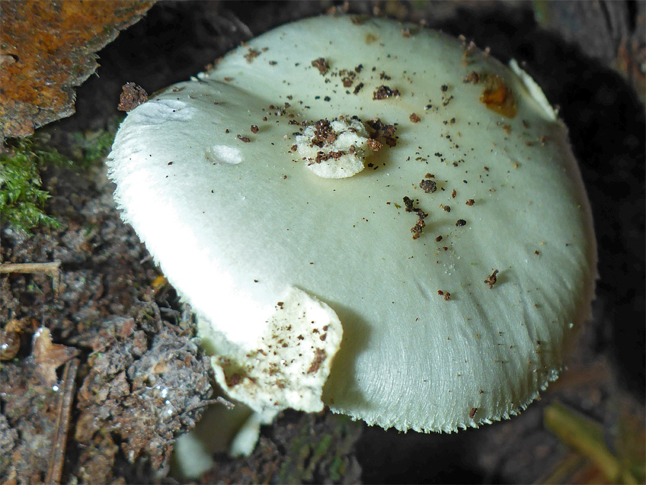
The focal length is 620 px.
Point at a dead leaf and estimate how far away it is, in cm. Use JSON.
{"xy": [49, 355], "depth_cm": 8.9}
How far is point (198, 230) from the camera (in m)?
0.074
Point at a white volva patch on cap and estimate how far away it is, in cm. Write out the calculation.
Position in the image: (283, 356)
Opposite edges: (228, 394), (337, 317)
Apparent size = sqrt((337 - 228)**2 + (394 - 317)**2) = 133 px
True size ~ 1.6 cm
Distance from the camera = focal length * true size / apparent size = 620 * 1.6 / 133 = 7.5 cm
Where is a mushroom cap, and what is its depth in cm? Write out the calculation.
Position in the image: (363, 226)
Opposite edges: (123, 124), (584, 315)
Apparent size = sqrt((584 - 123)**2 + (315 - 124)**2) = 499 px
True size ~ 6.6 cm
Distance from the camera = focal length * true size / apparent size = 620 * 6.6 / 499 = 8.2 cm
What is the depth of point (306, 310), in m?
0.073
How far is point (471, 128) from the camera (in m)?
0.093
